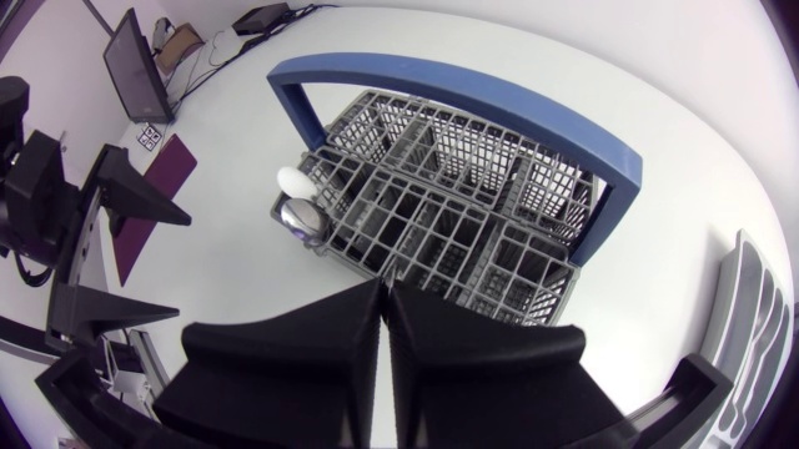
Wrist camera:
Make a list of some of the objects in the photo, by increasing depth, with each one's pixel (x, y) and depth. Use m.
metal spoon: [307, 222]; 0.184 m
brown cardboard box: [185, 40]; 1.345 m

